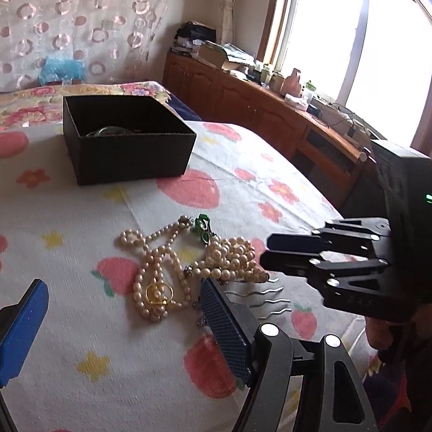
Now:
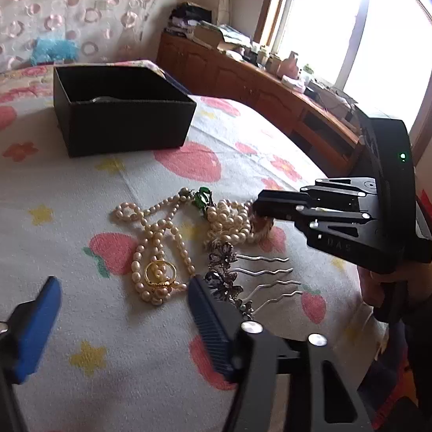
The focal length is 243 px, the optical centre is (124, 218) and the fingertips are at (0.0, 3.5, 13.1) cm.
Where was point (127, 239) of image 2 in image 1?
[130, 263]
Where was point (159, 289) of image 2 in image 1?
[157, 308]
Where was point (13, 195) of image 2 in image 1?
[27, 220]
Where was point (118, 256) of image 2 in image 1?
[122, 278]
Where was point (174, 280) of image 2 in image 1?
[171, 299]
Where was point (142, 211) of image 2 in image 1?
[144, 237]
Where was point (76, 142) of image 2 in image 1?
[85, 172]
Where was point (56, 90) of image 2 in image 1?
[66, 118]
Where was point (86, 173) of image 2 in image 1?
[94, 201]
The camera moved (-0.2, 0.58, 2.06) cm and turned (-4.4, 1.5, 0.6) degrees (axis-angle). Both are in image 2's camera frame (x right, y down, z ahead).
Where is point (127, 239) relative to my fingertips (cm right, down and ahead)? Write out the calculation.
Match in image 1: (130, 263)
Lens distortion: small
Without the rotation = (130, 263) rotated by (4.4, -1.5, -0.6) degrees = (124, 244)
Parallax in y = 244 - 239 = 5 px, too small to triangulate
Depth by eye ≈ 17.0 cm
Right of the camera = (x - centre x) · depth / focal length = (127 - 124) · 17.0 / 243 = 0.2 cm
Down from the camera = (y - centre y) · depth / focal length = (239 - 218) · 17.0 / 243 = 1.5 cm
From the fingertips = (right, down, depth) - fingertips = (0.2, 1.5, 17.0) - (0.0, 3.5, 13.1) = (0.2, -2.0, 3.9) cm
Between the fingers? no
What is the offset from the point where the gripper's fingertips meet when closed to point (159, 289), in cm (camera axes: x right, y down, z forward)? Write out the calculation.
Match in image 1: (157, 308)
Lens distortion: small
Without the rotation = (157, 308) rotated by (4.4, -1.5, -0.6) degrees = (151, 287)
Parallax in x = 151 - 159 = -8 px, too small to triangulate
Depth by eye ≈ 14.1 cm
Right of the camera ≈ 2.1 cm
Down from the camera ≈ 4.3 cm
From the fingertips = (right, down, depth) - fingertips = (2.1, 4.3, 14.1) - (0.0, 3.5, 13.1) = (2.1, 0.8, 1.0) cm
Between the fingers? maybe
